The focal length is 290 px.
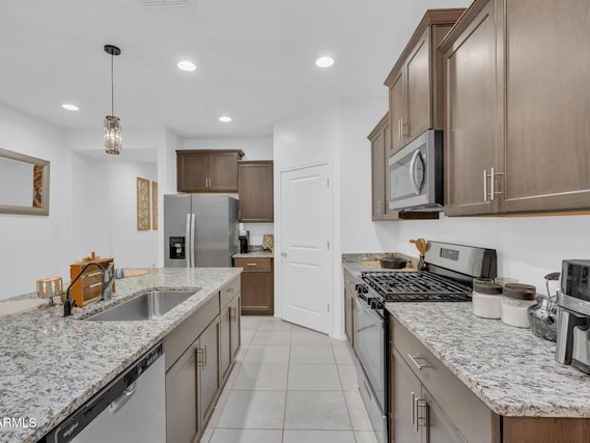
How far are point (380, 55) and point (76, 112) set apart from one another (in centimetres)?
369

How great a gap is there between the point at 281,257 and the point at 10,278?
323 cm

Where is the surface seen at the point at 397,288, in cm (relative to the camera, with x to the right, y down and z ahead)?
(62, 41, 179)

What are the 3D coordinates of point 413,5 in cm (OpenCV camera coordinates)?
(78, -143, 194)

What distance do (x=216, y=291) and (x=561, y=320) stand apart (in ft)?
5.47

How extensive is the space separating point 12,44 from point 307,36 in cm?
229

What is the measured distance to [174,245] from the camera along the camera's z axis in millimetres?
4115

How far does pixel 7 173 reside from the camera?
3.44 metres

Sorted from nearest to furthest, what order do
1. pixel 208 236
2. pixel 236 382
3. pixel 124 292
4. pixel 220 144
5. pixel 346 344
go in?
pixel 124 292, pixel 236 382, pixel 346 344, pixel 208 236, pixel 220 144

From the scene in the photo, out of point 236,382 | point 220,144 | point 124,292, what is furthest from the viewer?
point 220,144

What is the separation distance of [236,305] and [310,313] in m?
1.23

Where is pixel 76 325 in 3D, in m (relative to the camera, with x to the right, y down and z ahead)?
(-0.93, 0.44, 1.23)

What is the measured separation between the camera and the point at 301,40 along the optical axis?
2.29m

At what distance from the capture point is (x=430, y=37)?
5.19 ft

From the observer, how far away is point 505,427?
71 cm

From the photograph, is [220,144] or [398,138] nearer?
[398,138]

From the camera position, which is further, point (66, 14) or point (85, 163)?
point (85, 163)

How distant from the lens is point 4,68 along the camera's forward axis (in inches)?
104

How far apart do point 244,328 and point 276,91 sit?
9.28ft

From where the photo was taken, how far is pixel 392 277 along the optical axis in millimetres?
2176

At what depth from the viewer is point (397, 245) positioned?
333 cm

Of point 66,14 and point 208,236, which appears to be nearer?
point 66,14

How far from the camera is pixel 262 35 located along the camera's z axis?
7.27 feet
